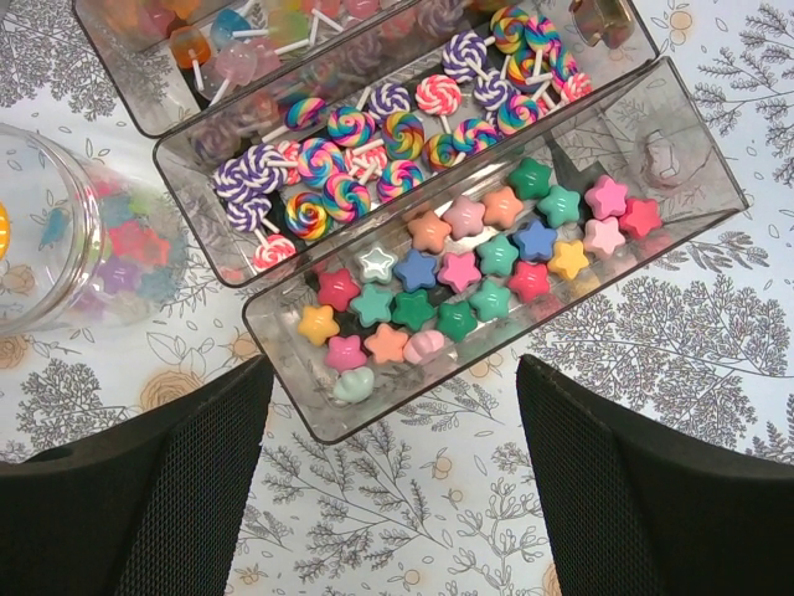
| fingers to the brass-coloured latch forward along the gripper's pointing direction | 0.182m |
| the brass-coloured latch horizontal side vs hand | Right |
